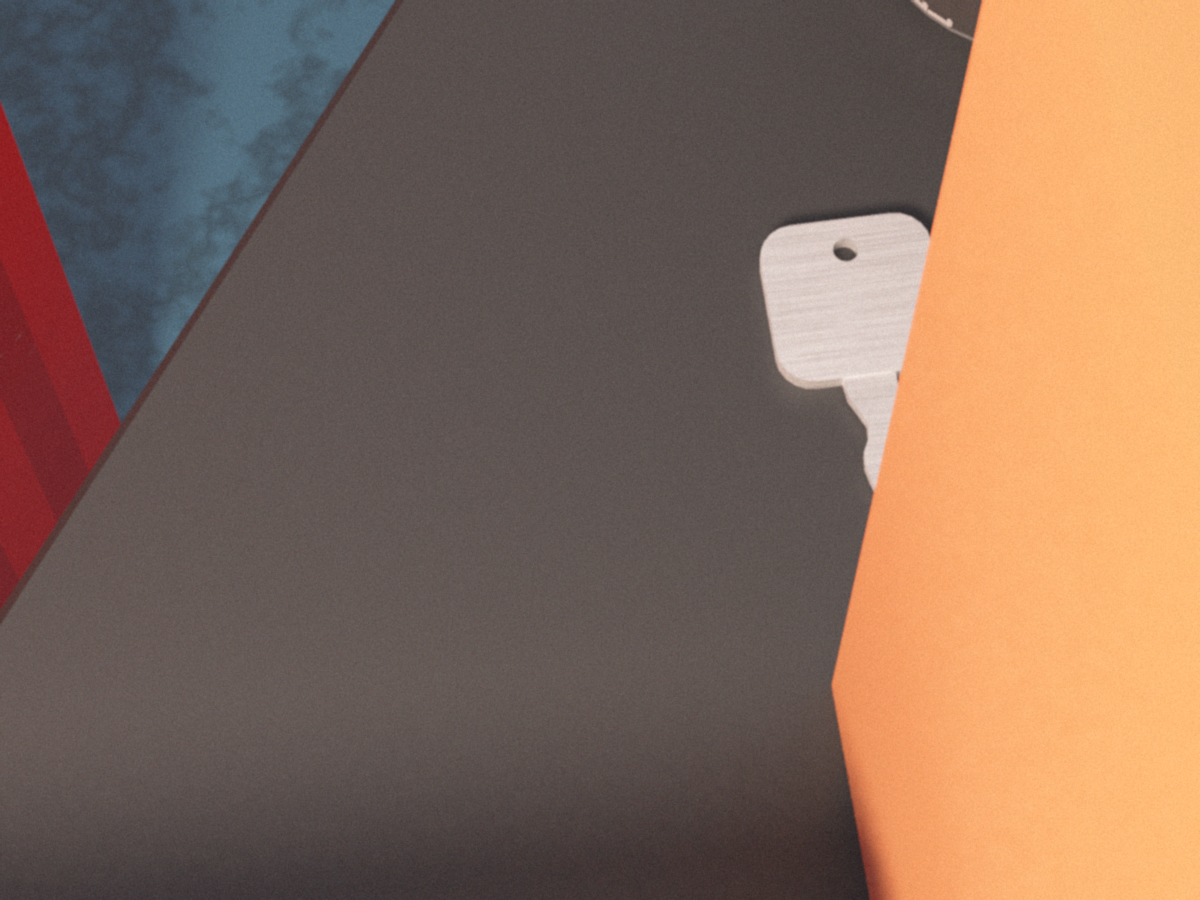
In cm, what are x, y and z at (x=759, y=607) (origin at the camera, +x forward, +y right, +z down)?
(43.7, 2.3, 2.3)

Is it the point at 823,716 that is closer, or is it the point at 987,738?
the point at 987,738

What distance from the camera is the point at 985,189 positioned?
27.0 centimetres

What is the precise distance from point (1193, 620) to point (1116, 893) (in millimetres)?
46

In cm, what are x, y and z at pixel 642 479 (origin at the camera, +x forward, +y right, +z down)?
(44.5, 0.6, 0.4)

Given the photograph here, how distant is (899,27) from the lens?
475mm

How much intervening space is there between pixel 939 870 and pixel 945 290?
8.5cm

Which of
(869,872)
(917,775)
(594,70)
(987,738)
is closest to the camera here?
(987,738)

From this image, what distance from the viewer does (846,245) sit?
459 millimetres

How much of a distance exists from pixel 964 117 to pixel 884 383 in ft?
0.572

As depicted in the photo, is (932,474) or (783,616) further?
(783,616)

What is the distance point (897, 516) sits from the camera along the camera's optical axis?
0.348 meters

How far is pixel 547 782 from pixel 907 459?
0.364ft

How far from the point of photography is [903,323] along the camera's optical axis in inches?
17.78

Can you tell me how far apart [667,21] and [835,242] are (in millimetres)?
48

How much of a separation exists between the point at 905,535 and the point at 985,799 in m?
0.042

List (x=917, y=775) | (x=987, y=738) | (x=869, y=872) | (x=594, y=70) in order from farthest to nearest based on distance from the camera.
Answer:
(x=594, y=70) → (x=869, y=872) → (x=917, y=775) → (x=987, y=738)

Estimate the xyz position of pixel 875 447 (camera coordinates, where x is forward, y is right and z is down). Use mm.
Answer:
(444, 41, 0)

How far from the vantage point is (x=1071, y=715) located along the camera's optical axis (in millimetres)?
262

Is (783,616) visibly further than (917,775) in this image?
Yes

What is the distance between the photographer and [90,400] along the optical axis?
1.219m

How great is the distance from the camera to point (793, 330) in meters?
0.451

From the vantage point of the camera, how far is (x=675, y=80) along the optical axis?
472 mm
